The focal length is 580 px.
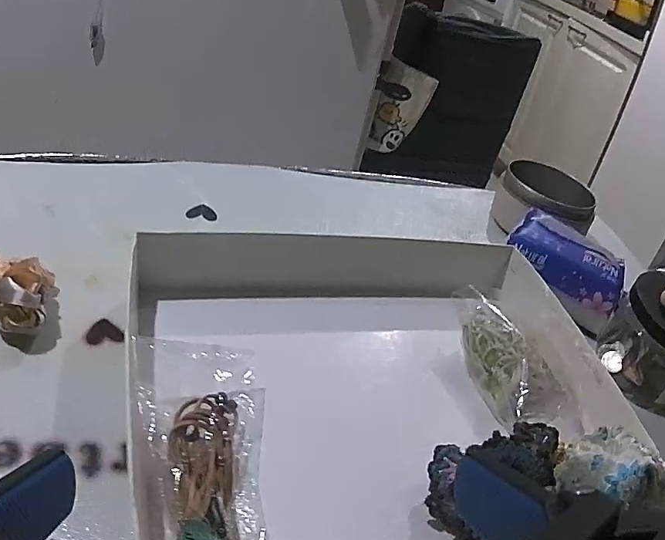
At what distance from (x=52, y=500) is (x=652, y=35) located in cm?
212.0

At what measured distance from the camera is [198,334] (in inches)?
15.26

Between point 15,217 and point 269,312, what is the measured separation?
0.244m

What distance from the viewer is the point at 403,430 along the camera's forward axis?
1.192ft

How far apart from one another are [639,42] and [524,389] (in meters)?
1.870

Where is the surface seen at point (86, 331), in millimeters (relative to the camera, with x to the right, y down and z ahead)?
(-168, 41, 369)

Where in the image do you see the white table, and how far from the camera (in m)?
(343, 205), 0.578 m

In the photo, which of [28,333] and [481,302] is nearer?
[28,333]

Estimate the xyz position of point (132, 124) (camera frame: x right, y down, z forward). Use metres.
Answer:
(-0.413, -0.314, 1.137)

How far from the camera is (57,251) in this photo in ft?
1.399

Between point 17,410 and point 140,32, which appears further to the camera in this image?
point 140,32

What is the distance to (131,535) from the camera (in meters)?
0.263

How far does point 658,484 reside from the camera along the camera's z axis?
28.2 centimetres

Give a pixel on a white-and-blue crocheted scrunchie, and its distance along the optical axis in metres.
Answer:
(612, 464), 0.293 metres

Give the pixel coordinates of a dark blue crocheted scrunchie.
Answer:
[506, 452]

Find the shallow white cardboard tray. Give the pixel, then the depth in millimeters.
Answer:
(320, 260), 441 millimeters

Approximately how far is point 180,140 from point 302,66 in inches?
11.97

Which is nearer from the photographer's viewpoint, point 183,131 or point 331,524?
point 331,524

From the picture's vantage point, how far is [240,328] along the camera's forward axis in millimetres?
403

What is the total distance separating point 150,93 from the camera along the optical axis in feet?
3.644

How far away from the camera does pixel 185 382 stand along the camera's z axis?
0.352 m
